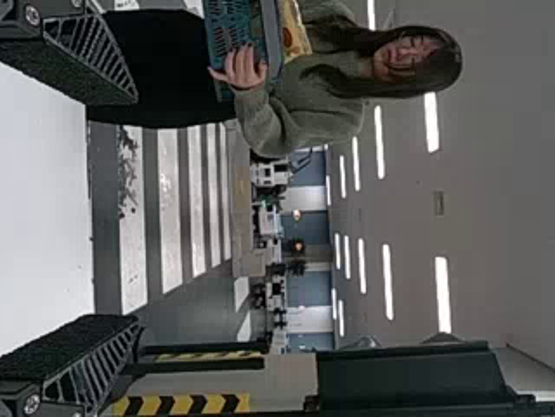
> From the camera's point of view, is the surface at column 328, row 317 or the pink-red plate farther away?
No pink-red plate in view, so I can't say.
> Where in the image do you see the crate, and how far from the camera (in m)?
column 228, row 26, 0.81 m
